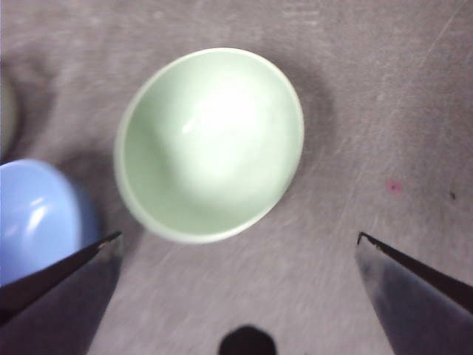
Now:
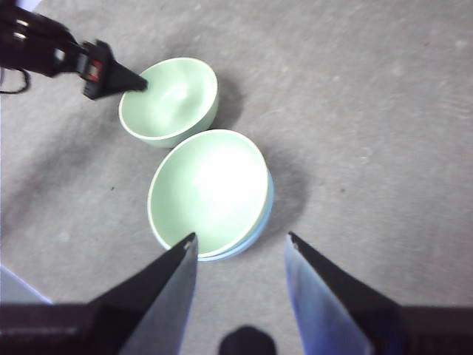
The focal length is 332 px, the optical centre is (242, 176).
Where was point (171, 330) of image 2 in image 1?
on the gripper
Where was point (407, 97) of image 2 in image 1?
[243, 15]
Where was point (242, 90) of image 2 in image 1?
[50, 68]
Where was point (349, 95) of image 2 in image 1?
[174, 34]
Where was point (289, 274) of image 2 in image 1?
on the gripper
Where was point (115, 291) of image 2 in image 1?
on the gripper
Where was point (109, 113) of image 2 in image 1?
out of view
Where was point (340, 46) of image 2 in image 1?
out of view
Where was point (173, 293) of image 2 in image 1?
on the gripper
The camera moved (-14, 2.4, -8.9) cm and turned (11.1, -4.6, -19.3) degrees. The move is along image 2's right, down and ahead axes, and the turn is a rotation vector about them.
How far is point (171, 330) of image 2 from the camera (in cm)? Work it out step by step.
In image 1: it moves with the camera, so can't triangulate
Depth ≈ 9.6 cm
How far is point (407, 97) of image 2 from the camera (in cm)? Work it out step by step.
In image 1: (243, 15)
Lens distortion: small
Corrected for the turn = (243, 15) rotated by (-11.1, 4.6, 19.3) degrees = (308, 99)
Disparity in x = 308 - 407 = -99 px
Pixels from centre = 308 - 242 = 66 px
Depth = (focal length × move right - pixels from centre × move ahead) / disparity = (332 × (-14) - 66 × (-8.9)) / (-99) = (-4648 - (-587.4)) / (-99) = -4060.6 / (-99) = 41.0 cm
